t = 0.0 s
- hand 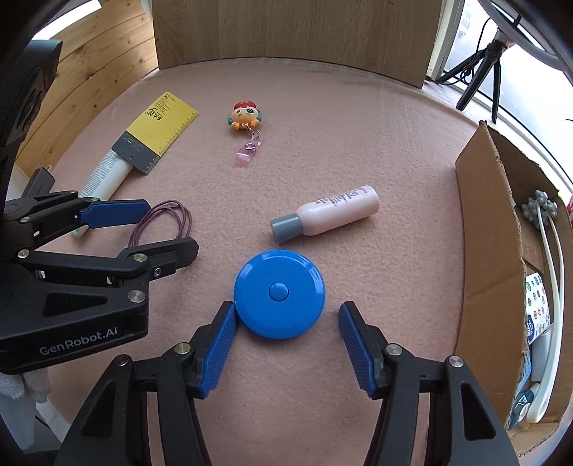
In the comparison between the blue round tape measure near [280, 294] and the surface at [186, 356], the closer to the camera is the surface at [186, 356].
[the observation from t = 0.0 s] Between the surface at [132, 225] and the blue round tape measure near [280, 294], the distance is 13.4 centimeters.
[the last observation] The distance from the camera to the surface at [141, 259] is 8.4 centimeters.
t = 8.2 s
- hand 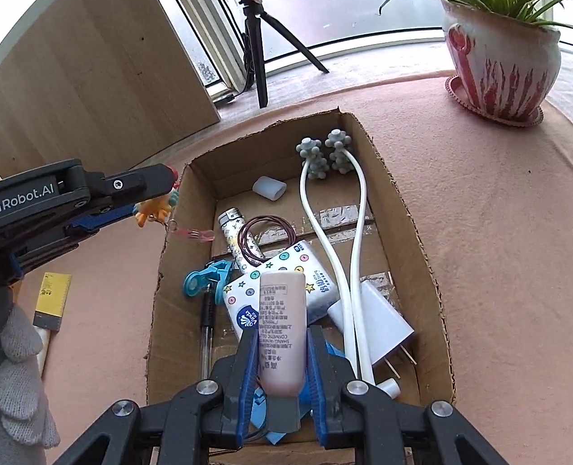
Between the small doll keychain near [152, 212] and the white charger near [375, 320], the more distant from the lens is the small doll keychain.
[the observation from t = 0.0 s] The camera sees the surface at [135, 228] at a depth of 14.3 centimeters.
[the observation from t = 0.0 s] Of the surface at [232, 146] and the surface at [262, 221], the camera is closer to the surface at [262, 221].
